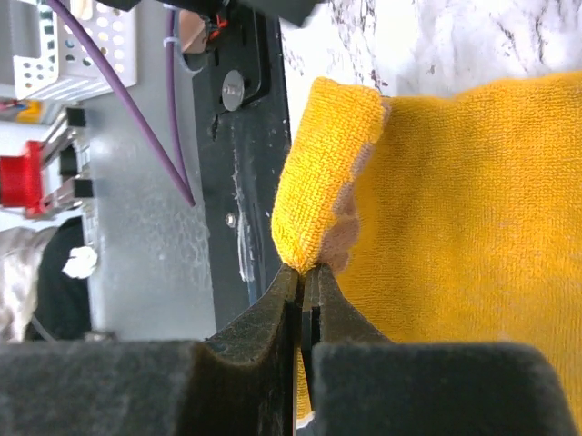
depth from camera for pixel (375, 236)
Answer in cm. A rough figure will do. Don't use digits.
eighteen centimetres
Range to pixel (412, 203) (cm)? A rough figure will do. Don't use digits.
seventeen centimetres
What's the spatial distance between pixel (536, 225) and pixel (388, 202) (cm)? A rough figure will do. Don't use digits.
six centimetres
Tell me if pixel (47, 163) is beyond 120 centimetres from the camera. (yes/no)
no
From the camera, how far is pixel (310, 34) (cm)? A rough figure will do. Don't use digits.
twenty-five centimetres
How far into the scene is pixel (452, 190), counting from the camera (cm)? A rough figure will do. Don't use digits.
sixteen centimetres
